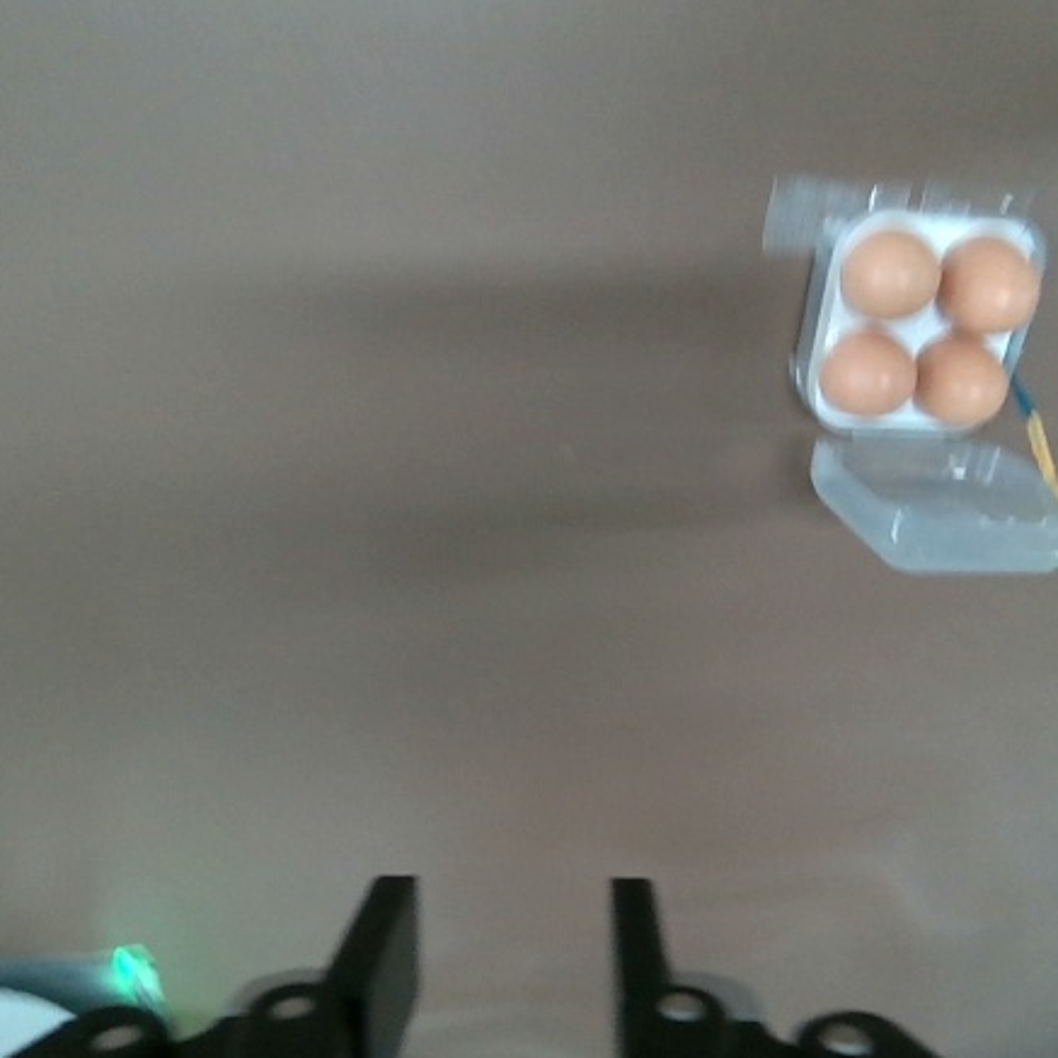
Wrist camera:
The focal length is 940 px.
From this vantage point, how far off is the egg at (991, 286)? Measure in cm.
=> 42.9
Planning a pinch grasp on the egg at (991, 286): how wide is it? Measure in cm.
=> 4.4
